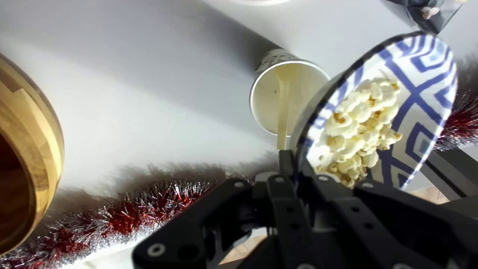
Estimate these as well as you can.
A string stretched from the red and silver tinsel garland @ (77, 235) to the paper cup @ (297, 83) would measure 43.4 cm.
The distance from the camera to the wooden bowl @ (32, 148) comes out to 28.8 cm.
